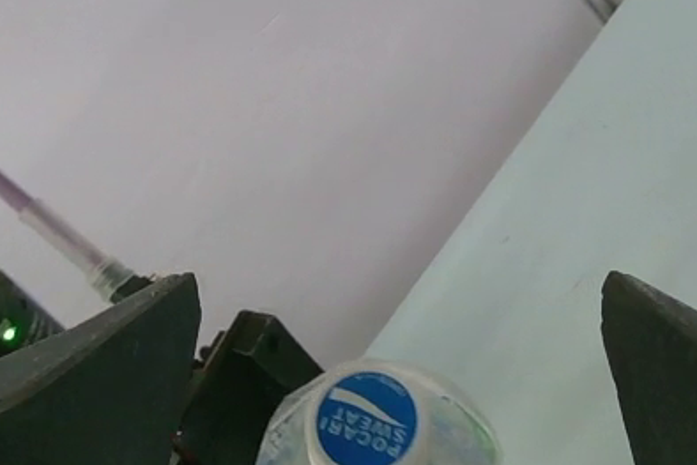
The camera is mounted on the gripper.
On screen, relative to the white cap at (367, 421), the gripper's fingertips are higher.
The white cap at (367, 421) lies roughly 47 mm from the fingertips.
